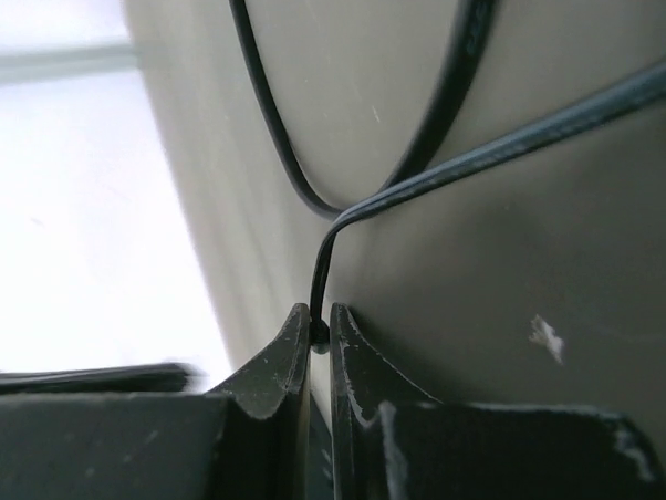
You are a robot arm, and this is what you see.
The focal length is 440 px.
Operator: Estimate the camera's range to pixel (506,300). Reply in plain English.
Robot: From the lens, pixel (506,300) is about 2.9 in away.
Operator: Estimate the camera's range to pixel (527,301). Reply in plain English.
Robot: From the lens, pixel (527,301) is about 2.7 in away.
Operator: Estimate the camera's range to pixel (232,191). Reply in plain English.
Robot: From the lens, pixel (232,191) is about 10.4 in away.
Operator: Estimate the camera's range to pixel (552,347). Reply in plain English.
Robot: From the lens, pixel (552,347) is about 2.7 in away.
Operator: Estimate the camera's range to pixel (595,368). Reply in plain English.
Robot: From the lens, pixel (595,368) is about 2.4 in away.
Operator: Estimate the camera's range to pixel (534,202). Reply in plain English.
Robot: From the lens, pixel (534,202) is about 2.5 in away.
